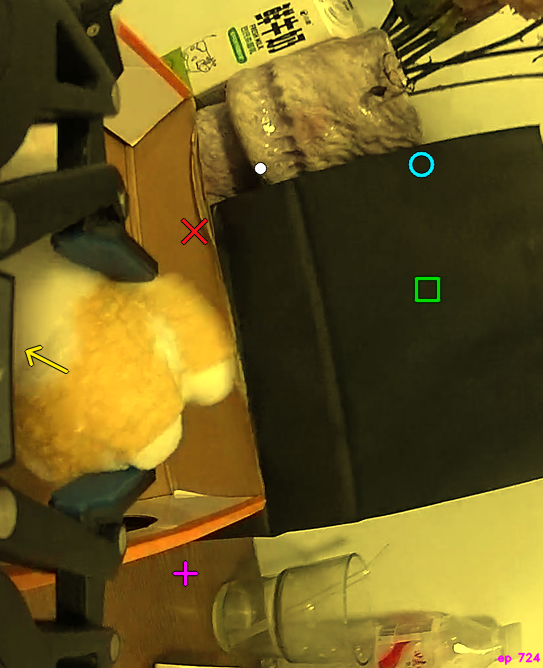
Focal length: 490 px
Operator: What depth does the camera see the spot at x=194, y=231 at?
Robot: Somewhere near 35.1 cm.
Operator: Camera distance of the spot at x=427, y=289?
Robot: The camera is 32.2 cm from the spot at x=427, y=289.
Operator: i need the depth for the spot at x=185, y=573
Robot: 31.4 cm from the camera.
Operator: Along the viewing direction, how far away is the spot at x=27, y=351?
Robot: I'd estimate 10.1 cm.
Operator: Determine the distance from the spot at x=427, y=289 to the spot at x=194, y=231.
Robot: Somewhere around 17.1 cm.
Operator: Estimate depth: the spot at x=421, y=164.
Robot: I'd say 33.5 cm.
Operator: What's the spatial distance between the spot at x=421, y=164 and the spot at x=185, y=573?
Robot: Approximately 34.3 cm.
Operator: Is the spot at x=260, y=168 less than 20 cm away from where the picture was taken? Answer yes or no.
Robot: No.
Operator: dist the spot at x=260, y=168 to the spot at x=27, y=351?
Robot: That's roughly 32.8 cm.
